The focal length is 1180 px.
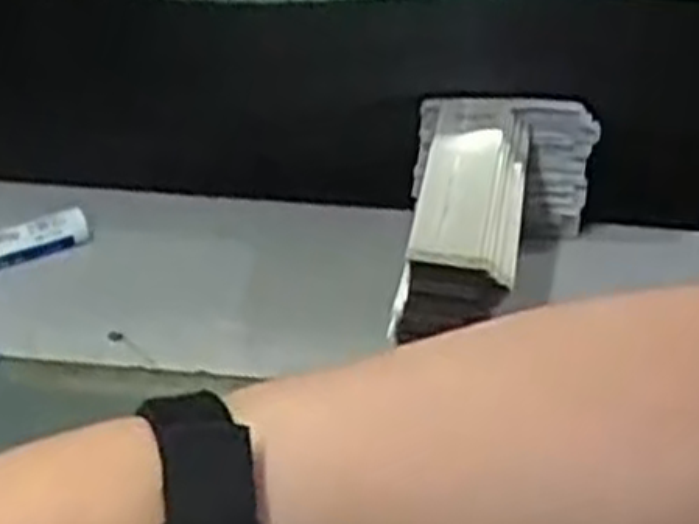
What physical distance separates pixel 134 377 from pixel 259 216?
0.446 feet

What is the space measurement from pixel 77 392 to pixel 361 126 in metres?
0.196

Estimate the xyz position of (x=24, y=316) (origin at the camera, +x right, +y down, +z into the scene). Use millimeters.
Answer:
(-138, 23, 499)

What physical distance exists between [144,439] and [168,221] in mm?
288

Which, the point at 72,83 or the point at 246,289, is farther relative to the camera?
the point at 72,83

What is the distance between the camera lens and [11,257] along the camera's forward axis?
553mm

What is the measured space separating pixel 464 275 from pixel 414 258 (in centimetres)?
2.0

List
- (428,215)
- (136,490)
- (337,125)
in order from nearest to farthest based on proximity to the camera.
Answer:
(136,490) < (428,215) < (337,125)

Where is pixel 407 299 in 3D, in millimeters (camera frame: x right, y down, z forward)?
(22, 14, 450)

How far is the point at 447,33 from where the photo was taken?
0.530m

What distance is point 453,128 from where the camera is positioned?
1.677 ft

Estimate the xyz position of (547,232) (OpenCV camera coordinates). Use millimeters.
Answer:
(90, -14, 539)

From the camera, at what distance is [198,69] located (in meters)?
0.588

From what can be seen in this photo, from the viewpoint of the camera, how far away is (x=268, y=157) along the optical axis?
0.620 metres

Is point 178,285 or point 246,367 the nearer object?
point 246,367

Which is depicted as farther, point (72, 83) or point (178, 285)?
point (72, 83)

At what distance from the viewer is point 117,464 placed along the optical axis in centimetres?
29.9

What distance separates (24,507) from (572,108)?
1.032 ft

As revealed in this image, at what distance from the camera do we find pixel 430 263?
442mm

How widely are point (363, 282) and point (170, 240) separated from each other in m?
0.106

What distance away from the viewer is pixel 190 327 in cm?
50.2

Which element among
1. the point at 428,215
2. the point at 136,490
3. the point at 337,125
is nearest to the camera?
the point at 136,490

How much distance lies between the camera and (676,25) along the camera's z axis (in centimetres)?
52.4
